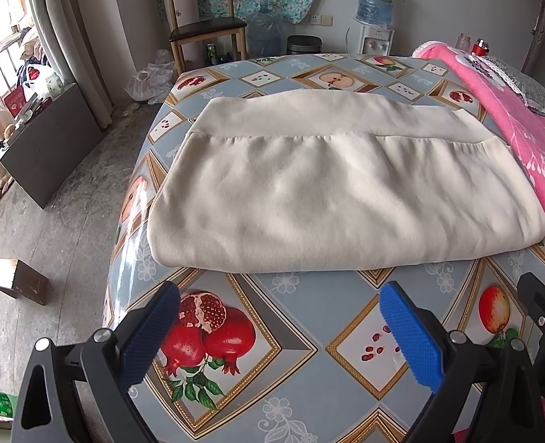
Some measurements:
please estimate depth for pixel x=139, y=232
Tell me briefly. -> I'd say 24.3 cm.
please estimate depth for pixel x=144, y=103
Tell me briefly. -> I'd say 128.1 cm.
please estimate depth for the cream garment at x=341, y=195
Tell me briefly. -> I'd say 22.4 cm.
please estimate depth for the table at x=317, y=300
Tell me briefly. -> I'd say 19.9 cm.
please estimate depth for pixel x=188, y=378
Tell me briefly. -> I'd say 16.4 cm.
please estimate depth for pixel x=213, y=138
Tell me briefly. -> I'd say 28.3 cm.
